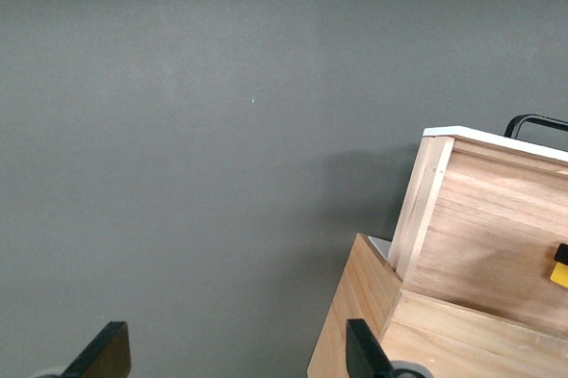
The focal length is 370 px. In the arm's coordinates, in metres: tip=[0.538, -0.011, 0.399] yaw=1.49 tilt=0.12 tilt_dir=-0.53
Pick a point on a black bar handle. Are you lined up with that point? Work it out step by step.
Black bar handle: pixel (513, 128)
Going straight down, the gripper lands at: (269, 193)
Error right in the picture ≈ 0.265 m
Error up in the picture ≈ 0.091 m
Picture right, in the arm's axes = (cos(yaw), sin(yaw)) = (cos(1.49), sin(1.49)) = (0.081, 0.997)
Picture up, in the arm's axes = (-sin(yaw), cos(yaw)) = (-0.997, 0.081)
Move = error right × picture right + error up × picture up = 0.265 × (0.081, 0.997) + 0.091 × (-0.997, 0.081) = (-0.069, 0.272) m
Goal = tip + move = (0.538, -0.011) + (-0.069, 0.272) = (0.469, 0.261) m
Length of the move = √((-0.069)² + 0.272²) = 0.281 m
Lined up (within 0.02 m)? 0.281 ≥ 0.02, so no
